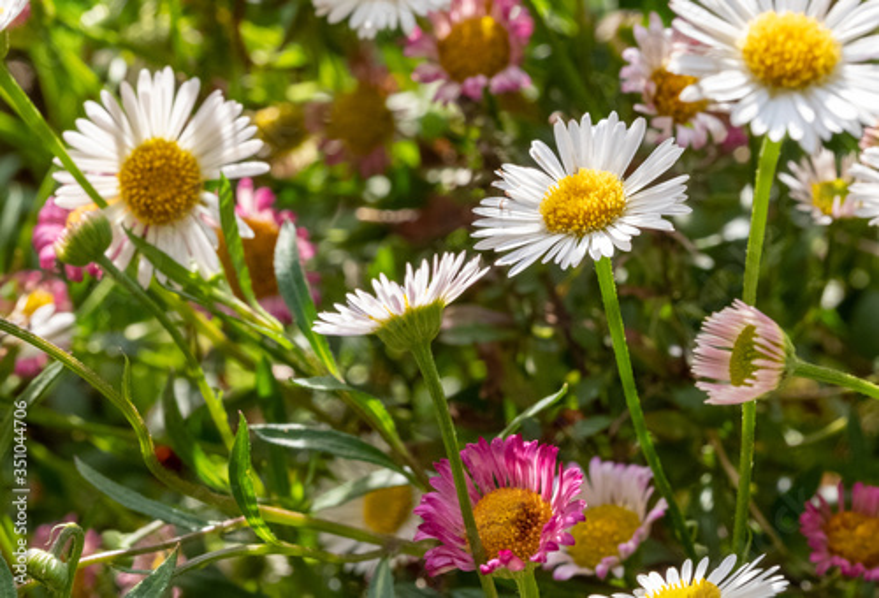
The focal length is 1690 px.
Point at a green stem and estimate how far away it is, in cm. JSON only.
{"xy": [751, 298], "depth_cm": 14.4}
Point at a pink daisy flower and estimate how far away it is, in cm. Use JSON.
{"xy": [501, 507], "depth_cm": 14.3}
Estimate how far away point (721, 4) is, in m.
0.146
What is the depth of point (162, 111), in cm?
17.7
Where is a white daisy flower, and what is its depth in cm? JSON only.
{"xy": [160, 167], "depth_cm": 17.5}
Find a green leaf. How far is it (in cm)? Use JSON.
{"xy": [299, 294], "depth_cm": 16.5}
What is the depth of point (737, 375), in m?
0.140
